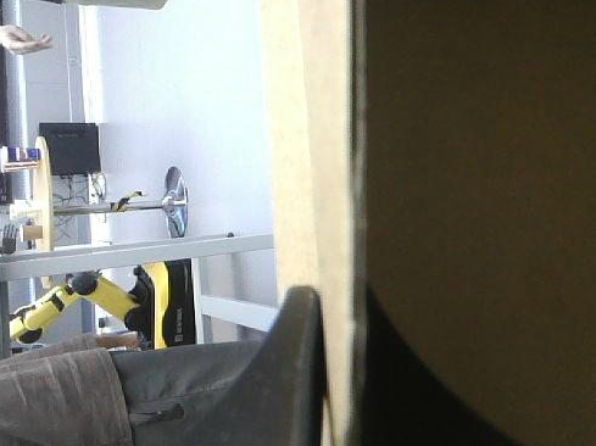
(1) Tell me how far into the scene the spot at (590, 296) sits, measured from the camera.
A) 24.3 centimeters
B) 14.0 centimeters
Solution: B
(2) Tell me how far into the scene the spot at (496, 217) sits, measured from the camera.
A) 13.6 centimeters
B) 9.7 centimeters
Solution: A
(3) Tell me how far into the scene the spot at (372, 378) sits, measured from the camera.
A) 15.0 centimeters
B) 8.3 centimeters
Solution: B
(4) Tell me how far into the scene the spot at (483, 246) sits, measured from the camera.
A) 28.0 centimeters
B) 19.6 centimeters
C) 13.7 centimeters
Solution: C
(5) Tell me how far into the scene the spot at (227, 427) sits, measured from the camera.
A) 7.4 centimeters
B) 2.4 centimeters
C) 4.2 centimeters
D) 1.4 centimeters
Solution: A
